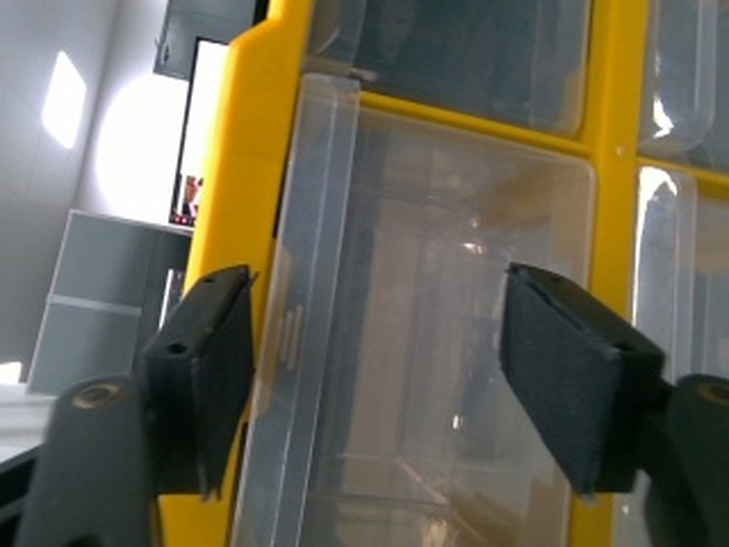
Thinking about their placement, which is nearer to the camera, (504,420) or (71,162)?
(504,420)

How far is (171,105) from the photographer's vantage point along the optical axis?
3.58 metres

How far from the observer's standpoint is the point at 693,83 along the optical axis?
136mm

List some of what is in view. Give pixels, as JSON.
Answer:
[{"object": "clear drawer", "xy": [415, 343]}]

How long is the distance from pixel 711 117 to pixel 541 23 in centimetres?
5.1

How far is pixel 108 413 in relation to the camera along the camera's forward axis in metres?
0.06

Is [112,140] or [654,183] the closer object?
[654,183]

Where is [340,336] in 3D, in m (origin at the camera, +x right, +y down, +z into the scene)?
(-0.006, 0.015, 0.120)

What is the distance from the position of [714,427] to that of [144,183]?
149.56 inches

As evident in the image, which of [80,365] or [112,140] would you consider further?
[112,140]

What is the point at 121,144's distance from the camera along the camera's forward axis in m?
3.45

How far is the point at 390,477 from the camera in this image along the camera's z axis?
12.0cm

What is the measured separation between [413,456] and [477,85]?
0.320ft

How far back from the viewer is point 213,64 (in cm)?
156.8

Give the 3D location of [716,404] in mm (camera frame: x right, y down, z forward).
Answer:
(46, 17, 68)

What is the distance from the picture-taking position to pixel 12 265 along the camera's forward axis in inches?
107.95

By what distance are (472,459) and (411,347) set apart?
32 millimetres

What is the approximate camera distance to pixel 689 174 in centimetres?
14.0
